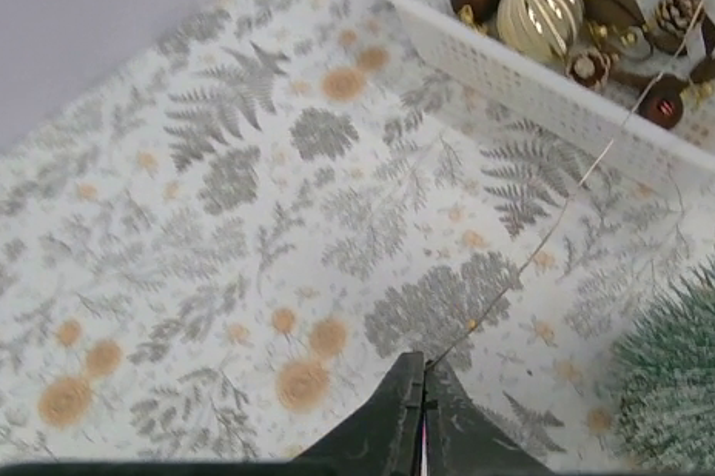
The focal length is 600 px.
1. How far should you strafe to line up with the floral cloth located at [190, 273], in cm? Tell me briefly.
Around 19.7 centimetres left.
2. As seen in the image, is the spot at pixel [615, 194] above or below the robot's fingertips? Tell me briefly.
The spot at pixel [615, 194] appears above the robot's fingertips in the image.
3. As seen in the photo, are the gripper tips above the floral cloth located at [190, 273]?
No.
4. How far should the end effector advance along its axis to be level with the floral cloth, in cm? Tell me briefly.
About 24.7 centimetres, forward only.
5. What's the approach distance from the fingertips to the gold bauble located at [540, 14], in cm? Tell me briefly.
Around 41.6 centimetres forward.
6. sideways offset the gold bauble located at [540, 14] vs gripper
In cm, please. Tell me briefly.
9.0 centimetres right or so.
